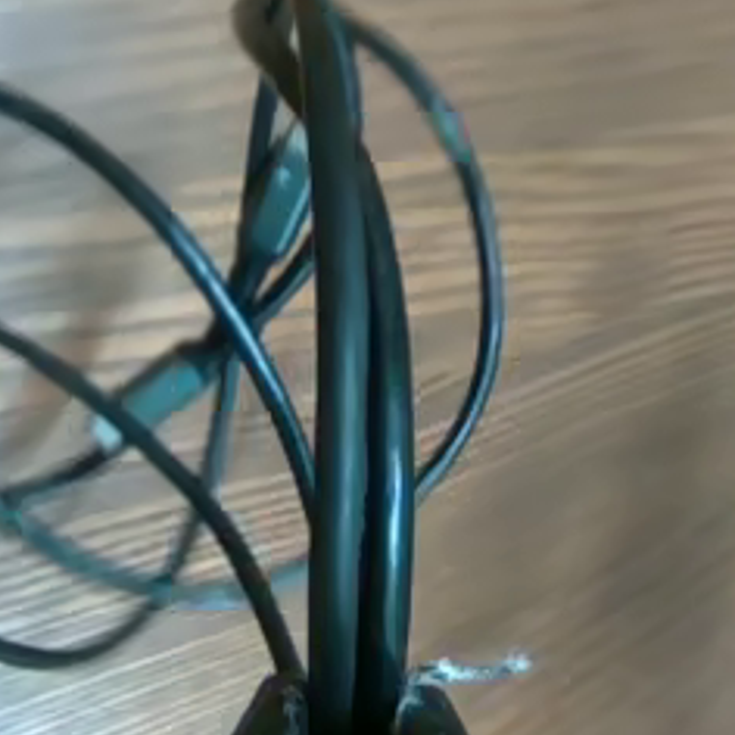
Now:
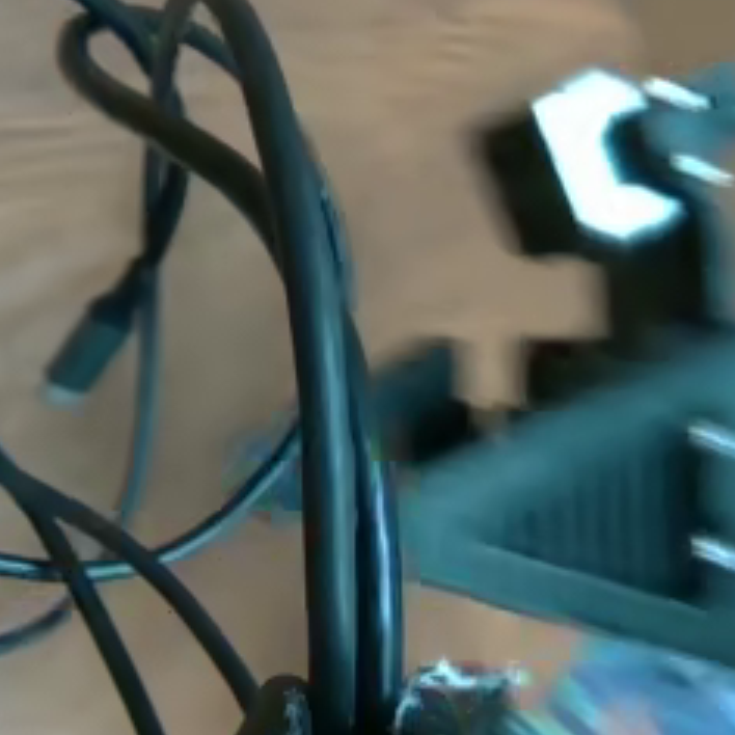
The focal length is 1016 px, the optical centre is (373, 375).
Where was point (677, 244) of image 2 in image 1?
moved
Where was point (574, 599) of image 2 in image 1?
moved
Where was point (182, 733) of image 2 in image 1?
out of view
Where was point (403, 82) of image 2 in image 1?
out of view
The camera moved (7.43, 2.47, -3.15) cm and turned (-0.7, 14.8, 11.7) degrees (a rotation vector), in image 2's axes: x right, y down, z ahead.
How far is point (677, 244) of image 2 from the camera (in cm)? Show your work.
Same point in image 1: it moved, so can't triangulate
Depth by eye ≈ 24.5 cm
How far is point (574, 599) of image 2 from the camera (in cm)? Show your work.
Same point in image 1: it moved, so can't triangulate
Depth by eye ≈ 18.5 cm
